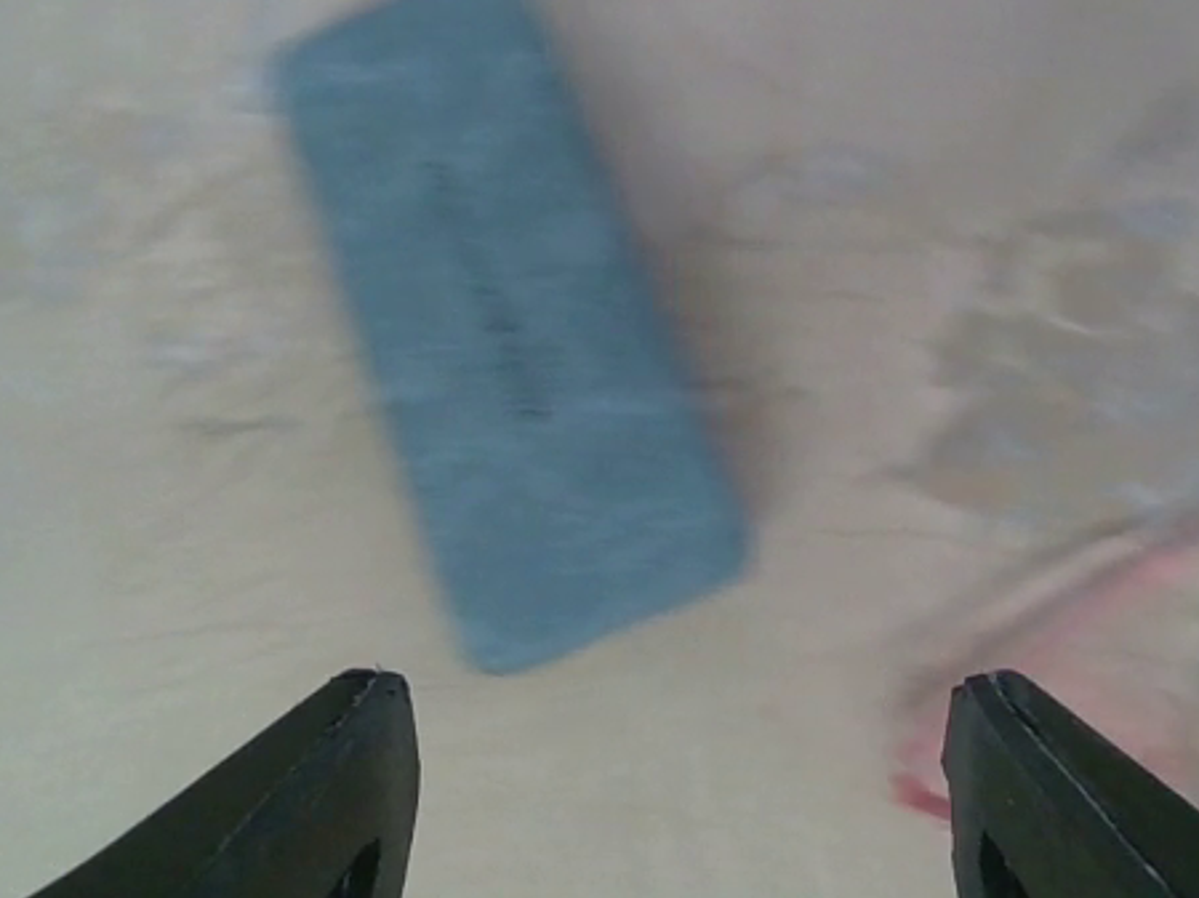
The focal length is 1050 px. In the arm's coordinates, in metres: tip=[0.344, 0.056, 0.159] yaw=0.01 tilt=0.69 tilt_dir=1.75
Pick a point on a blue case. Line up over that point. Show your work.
Blue case: pixel (576, 496)
Going straight down, the gripper lands at: (776, 659)
Error right in the image ≈ -0.039 m
Error up in the image ≈ 0.034 m
Image right, in the arm's axes = (cos(yaw), sin(yaw)) = (cos(0.01), sin(0.01)) = (1.000, 0.010)
Image up, in the arm's axes = (-sin(yaw), cos(yaw)) = (-0.010, 1.000)
Move = error right × image right + error up × image up = -0.039 × (1.000, 0.010) + 0.034 × (-0.010, 1.000) = (-0.039, 0.034) m
Target = tip + move = (0.344, 0.056) + (-0.039, 0.034) = (0.305, 0.090) m
Length of the move = √((-0.039)² + 0.034²) = 0.052 m
Lined up to begin with (within 0.02 m)? 0.052 ≥ 0.02, so no
